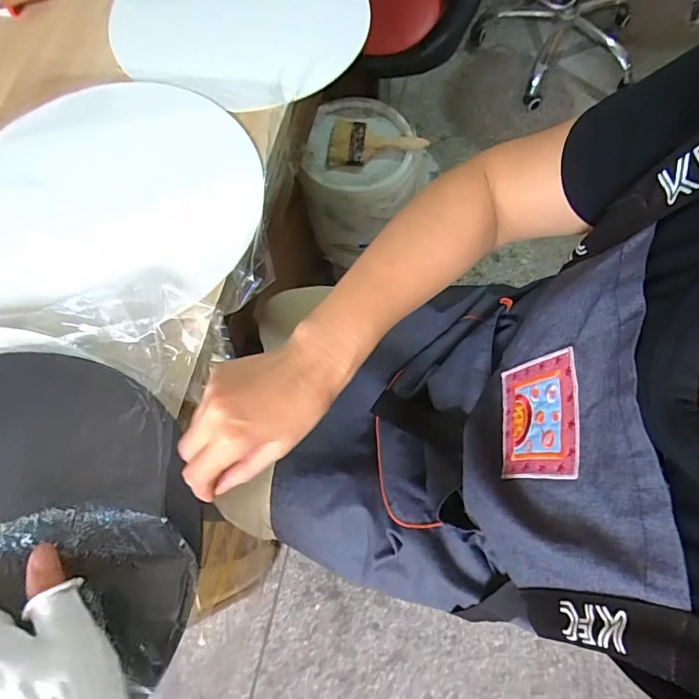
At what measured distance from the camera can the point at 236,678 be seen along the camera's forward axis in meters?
1.03

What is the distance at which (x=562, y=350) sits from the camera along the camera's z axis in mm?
281

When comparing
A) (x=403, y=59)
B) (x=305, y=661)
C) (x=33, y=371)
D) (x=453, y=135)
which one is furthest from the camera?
(x=453, y=135)

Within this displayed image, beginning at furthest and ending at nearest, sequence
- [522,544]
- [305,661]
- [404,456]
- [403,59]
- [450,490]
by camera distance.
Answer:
1. [305,661]
2. [403,59]
3. [404,456]
4. [450,490]
5. [522,544]

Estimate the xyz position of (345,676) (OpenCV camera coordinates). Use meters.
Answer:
(-0.001, 0.727, 1.004)

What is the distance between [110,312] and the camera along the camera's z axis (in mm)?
417

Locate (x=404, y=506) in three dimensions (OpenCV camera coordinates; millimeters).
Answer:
(63, 170, 481)

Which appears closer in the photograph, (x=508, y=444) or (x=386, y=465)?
(x=508, y=444)

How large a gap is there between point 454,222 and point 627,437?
199 millimetres

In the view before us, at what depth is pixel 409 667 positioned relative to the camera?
998 millimetres

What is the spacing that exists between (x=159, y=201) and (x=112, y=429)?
28.8cm

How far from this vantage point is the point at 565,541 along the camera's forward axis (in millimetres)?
239

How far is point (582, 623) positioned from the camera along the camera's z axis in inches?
8.77

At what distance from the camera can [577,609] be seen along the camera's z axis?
22.9 centimetres

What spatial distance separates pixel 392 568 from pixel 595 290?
371 millimetres

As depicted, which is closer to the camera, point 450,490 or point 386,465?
point 450,490

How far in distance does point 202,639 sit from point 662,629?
44.03 inches

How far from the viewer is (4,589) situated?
1.093 ft

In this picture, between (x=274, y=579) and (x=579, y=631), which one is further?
(x=274, y=579)

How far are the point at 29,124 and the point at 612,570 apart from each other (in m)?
0.63

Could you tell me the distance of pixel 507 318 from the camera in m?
0.49

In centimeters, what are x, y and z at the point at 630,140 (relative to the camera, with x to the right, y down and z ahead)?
(16.6, -12.2, 25.1)

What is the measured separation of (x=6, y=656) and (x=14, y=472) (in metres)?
0.14
